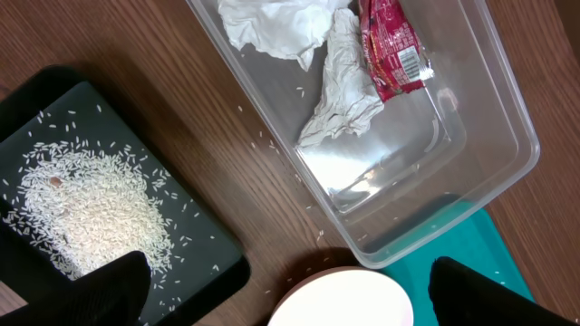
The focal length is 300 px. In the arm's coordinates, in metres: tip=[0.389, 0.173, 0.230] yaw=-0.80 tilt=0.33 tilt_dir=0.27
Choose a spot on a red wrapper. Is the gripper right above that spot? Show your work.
Red wrapper: pixel (391, 44)
Going straight down, the gripper lands at: (256, 158)
Error right in the picture ~ 0.127 m
Error up in the picture ~ 0.115 m
Picture right, in the arm's axes = (cos(yaw), sin(yaw)) = (cos(-0.80), sin(-0.80)) = (0.697, -0.717)
Picture up, in the arm's axes = (-sin(yaw), cos(yaw)) = (0.717, 0.697)
Move = error right * picture right + error up * picture up = 0.127 * (0.697, -0.717) + 0.115 * (0.717, 0.697) = (0.171, -0.011) m
Target = tip + move = (0.389, 0.173) + (0.171, -0.011) = (0.560, 0.162) m
Length of the move = sqrt(0.171**2 + (-0.011)**2) = 0.171 m
Lined up (within 0.02 m)? 0.171 >= 0.02, so no
